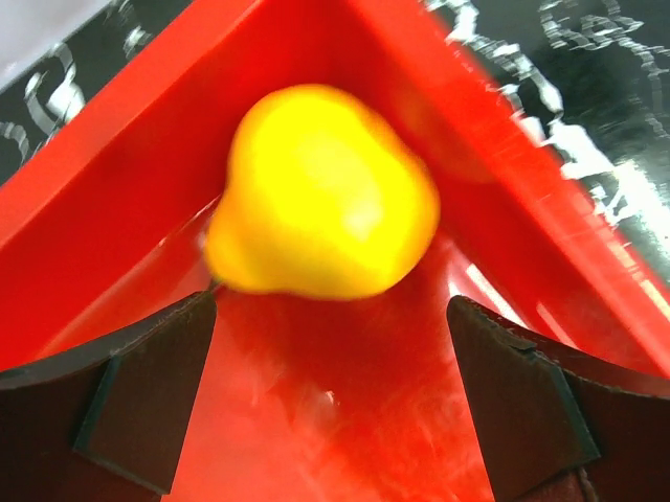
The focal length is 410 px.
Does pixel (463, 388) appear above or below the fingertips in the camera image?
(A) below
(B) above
A
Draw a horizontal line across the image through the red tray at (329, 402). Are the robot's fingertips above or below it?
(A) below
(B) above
B
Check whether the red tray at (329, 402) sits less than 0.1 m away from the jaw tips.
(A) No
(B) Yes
B
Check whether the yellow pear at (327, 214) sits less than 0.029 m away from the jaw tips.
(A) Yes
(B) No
B
